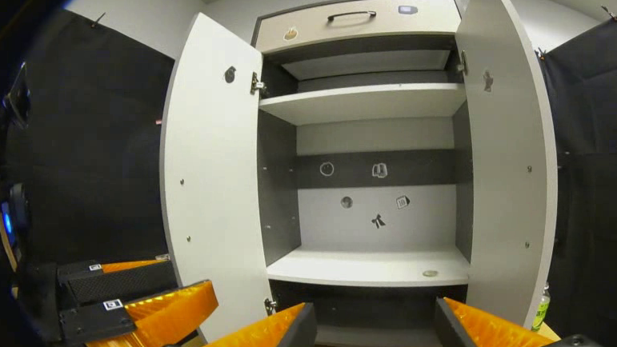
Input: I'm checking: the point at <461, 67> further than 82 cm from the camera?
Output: no
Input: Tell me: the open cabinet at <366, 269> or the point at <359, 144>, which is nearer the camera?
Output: the open cabinet at <366, 269>
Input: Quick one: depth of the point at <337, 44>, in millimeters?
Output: approx. 566 mm
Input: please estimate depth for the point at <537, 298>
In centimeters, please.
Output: approx. 16.0 cm
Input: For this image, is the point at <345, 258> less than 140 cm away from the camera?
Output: yes
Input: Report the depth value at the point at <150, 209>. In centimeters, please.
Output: approx. 84.3 cm
